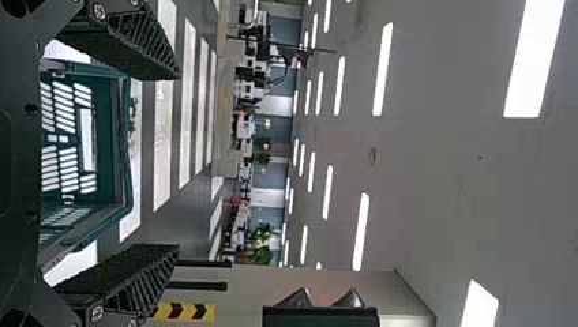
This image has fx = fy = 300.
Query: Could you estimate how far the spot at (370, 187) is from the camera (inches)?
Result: 170.5 in
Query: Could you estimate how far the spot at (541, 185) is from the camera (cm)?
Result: 166.7 cm
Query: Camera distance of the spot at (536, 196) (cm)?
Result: 169.3 cm
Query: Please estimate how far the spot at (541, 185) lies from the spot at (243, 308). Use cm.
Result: 227.9 cm
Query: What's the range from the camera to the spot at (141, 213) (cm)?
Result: 278.1 cm
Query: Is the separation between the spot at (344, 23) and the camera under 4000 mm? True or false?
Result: false
